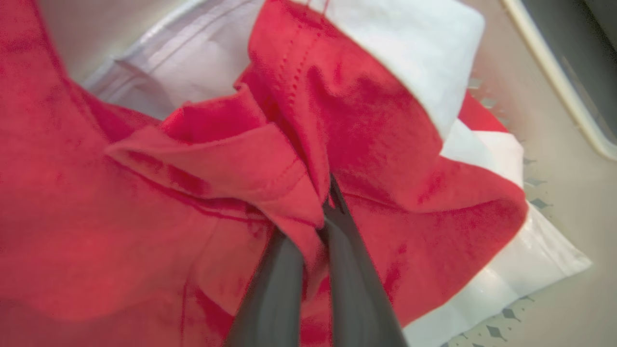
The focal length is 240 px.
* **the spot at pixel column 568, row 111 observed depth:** 0.096 m.
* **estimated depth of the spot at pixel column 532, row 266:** 0.119 m.
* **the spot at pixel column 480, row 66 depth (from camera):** 0.110 m.
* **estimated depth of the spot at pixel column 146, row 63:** 0.098 m.
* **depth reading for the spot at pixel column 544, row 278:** 0.116 m.
